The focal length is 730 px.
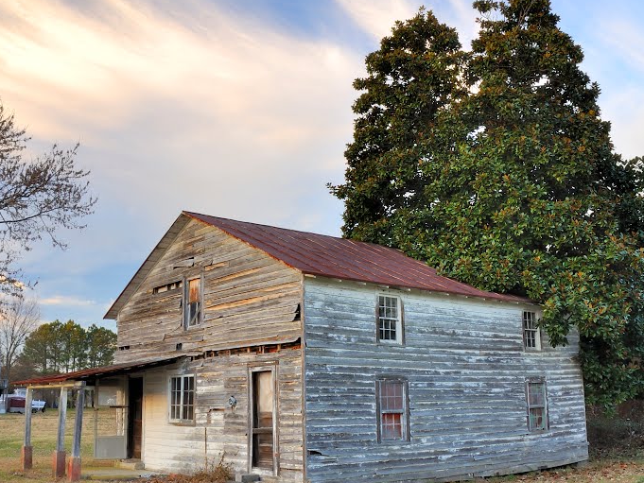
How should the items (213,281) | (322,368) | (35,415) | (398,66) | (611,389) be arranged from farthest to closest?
(35,415), (398,66), (611,389), (213,281), (322,368)

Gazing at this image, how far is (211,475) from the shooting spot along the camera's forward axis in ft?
58.8

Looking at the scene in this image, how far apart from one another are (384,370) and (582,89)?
15170 millimetres

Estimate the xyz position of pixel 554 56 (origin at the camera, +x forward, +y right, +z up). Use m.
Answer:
(26.41, 8.38, 6.68)

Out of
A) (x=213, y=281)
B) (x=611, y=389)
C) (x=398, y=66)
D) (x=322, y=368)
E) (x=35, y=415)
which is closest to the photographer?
(x=322, y=368)

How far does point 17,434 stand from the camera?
130 feet

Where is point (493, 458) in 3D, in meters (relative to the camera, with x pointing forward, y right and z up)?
(19.86, 4.67, -5.93)

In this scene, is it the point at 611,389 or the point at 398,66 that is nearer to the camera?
the point at 611,389

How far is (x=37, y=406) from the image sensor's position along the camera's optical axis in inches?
2707

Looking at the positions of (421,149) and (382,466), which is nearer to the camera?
(382,466)

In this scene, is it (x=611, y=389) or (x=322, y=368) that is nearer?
(x=322, y=368)

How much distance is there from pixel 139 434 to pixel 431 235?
1166 centimetres

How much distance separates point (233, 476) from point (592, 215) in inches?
568

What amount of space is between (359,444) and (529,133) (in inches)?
505

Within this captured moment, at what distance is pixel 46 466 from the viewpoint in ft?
72.7

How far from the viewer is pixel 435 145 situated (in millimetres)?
26683

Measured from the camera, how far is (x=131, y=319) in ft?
76.9

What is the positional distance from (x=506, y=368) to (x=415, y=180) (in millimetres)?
9485

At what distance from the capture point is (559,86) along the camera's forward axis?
27342 mm

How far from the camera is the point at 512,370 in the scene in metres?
21.0

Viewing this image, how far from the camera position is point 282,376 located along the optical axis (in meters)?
16.8

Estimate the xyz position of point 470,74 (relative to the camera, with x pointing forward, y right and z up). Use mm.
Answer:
(28153, 5710, 6439)

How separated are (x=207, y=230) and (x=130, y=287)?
184 inches
